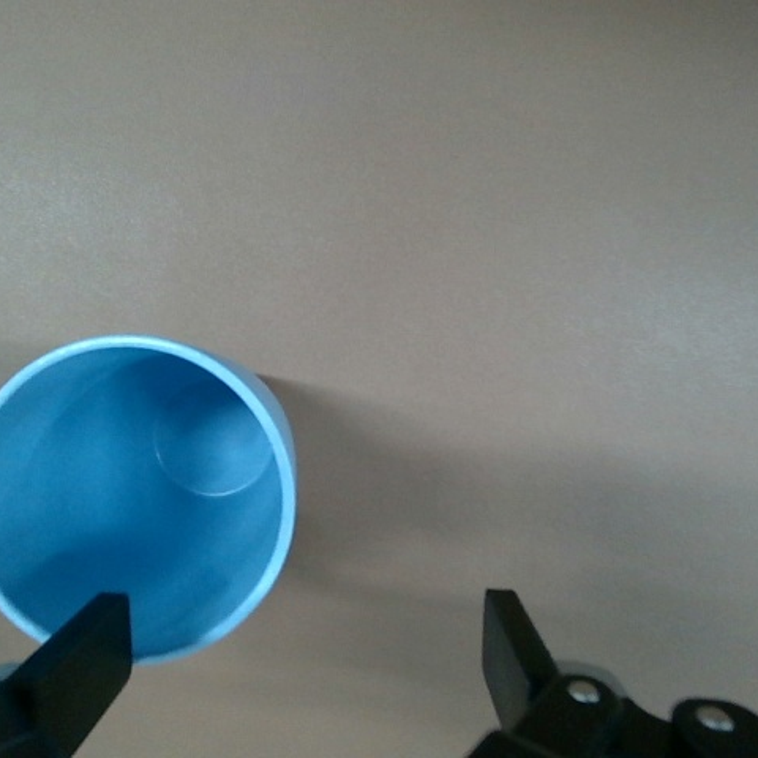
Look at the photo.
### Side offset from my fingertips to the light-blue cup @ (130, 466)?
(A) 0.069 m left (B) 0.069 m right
A

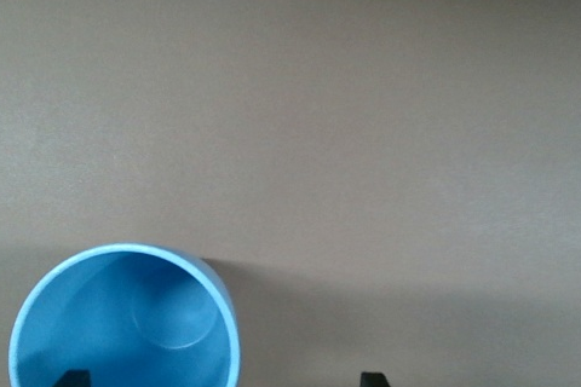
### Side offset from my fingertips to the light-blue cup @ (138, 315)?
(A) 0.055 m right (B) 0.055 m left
B

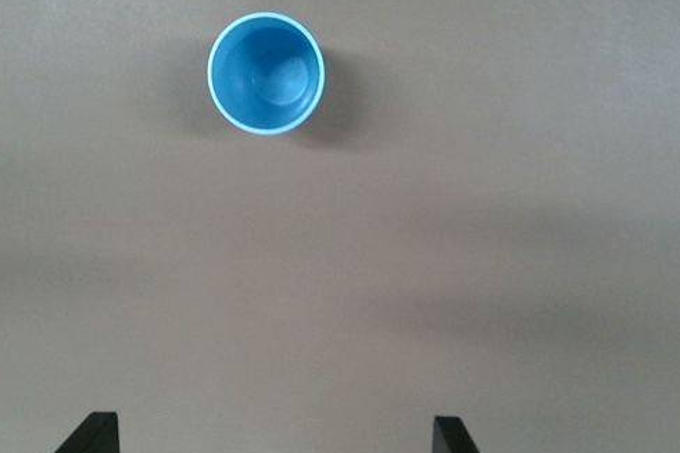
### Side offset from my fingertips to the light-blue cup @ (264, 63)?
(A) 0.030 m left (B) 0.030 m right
A

